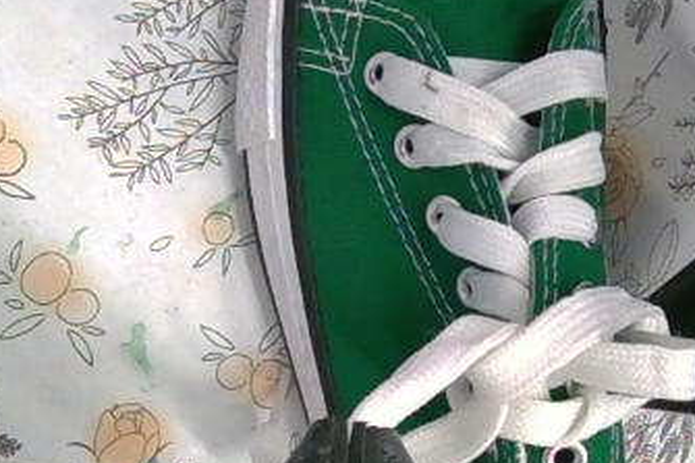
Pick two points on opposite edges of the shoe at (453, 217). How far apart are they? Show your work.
True size ≈ 8.0 cm
Edges: (268, 269), (604, 176)
Size in the image = sqrt((604 - 268)^2 + (269 - 176)^2) = 349 px
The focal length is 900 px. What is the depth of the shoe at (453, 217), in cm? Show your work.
Distance from the camera = focal length * true size / size in the image = 900 * 8.0 / 349 = 20.6 cm
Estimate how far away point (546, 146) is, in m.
0.194
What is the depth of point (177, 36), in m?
0.220
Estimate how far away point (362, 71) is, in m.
0.199
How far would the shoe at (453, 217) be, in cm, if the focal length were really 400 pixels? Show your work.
Distance from the camera = focal length * true size / size in the image = 400 * 8.0 / 349 = 9.2 cm
